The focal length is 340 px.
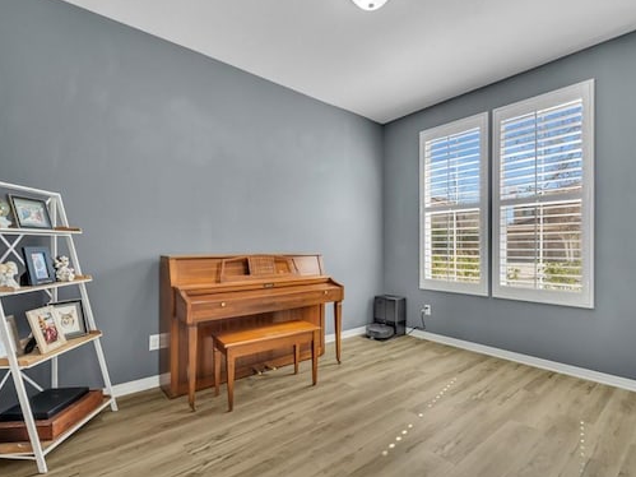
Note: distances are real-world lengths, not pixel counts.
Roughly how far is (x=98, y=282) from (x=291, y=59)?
230 centimetres

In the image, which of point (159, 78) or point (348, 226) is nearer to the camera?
point (159, 78)

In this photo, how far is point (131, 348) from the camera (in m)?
2.55

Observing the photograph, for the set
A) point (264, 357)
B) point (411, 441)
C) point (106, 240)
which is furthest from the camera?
point (264, 357)

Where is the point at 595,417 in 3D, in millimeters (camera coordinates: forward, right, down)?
(2040, 1751, 1128)

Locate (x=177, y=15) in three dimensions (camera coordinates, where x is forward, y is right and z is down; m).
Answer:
(2.47, -0.97, -1.55)

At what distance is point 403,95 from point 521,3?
145 centimetres

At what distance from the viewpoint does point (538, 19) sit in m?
2.37

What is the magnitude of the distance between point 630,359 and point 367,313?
8.06 feet

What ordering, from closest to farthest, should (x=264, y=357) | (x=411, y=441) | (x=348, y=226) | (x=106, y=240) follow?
(x=411, y=441), (x=106, y=240), (x=264, y=357), (x=348, y=226)

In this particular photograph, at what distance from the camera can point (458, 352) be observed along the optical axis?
131 inches

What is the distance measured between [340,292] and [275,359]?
2.73ft

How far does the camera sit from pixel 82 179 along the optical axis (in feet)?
7.90

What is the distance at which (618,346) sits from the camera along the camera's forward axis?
248 cm

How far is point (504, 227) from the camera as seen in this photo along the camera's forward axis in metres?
3.16

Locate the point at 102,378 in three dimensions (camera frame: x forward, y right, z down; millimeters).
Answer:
(2441, -1496, 979)

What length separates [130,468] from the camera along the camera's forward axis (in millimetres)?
1680

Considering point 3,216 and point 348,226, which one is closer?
point 3,216

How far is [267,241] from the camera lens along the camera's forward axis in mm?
3319

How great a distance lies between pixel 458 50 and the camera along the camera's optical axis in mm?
2756

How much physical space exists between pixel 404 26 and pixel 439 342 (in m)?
3.01

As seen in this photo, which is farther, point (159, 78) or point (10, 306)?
point (159, 78)

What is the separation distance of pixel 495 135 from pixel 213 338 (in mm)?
3100
